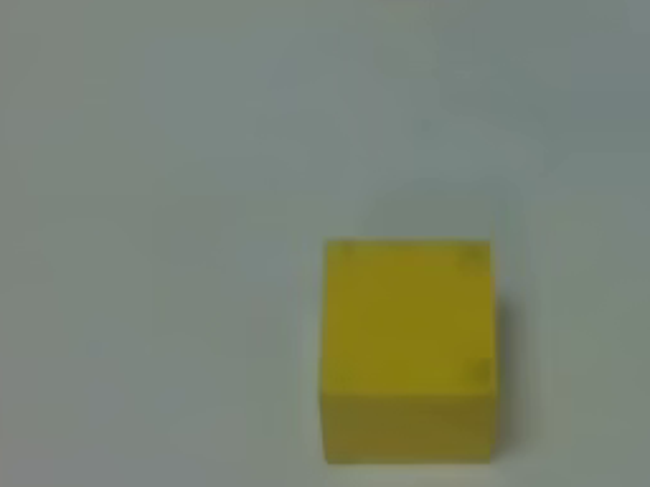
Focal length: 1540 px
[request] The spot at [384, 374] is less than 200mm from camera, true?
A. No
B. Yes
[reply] A. No
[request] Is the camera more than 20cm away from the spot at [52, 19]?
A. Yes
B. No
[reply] A. Yes
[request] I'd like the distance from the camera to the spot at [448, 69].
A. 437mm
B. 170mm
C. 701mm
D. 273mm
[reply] A. 437mm
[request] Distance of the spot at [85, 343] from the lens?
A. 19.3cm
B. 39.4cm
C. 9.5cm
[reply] B. 39.4cm
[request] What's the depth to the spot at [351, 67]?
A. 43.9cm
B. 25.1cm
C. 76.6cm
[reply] A. 43.9cm
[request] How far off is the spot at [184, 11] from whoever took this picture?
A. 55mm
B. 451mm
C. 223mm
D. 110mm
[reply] B. 451mm
